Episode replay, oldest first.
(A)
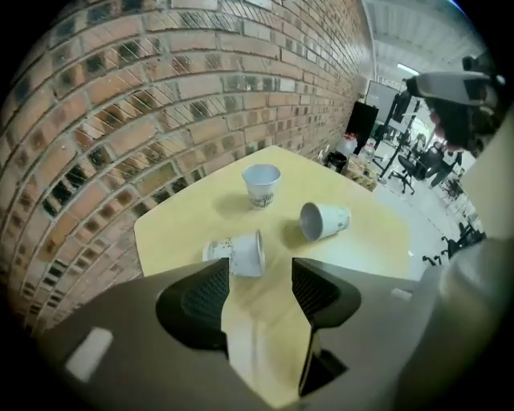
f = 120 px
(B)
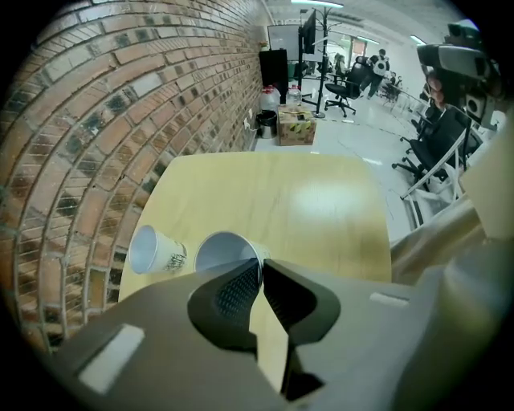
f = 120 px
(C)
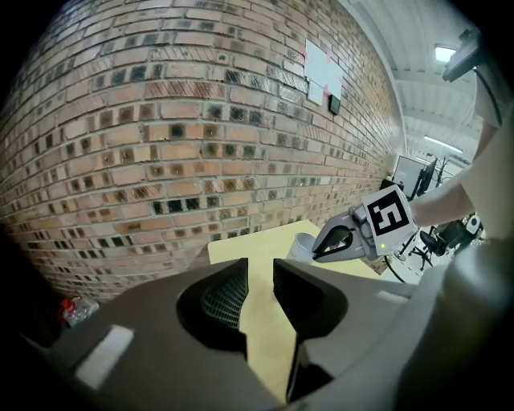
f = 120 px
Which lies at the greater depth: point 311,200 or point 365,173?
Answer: Point 365,173.
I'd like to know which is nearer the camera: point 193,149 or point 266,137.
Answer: Point 193,149.
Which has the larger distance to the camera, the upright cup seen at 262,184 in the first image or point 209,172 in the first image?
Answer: Point 209,172 in the first image.
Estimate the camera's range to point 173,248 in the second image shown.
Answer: About 0.166 m.
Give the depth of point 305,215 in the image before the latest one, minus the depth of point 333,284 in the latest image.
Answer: 0.157 m.
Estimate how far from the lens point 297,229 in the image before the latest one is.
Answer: About 0.200 m.
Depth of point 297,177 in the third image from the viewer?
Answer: About 0.570 m.
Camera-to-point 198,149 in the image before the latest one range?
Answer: About 0.516 m.
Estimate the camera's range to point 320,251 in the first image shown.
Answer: About 0.212 m.
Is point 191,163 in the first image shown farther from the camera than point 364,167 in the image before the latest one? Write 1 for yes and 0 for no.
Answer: 1
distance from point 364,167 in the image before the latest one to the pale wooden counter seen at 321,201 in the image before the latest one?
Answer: About 0.164 m.
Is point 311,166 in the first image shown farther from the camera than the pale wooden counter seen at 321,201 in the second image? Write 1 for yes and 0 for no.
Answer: 1
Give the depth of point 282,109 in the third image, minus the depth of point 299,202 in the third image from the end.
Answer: 0.087 m.
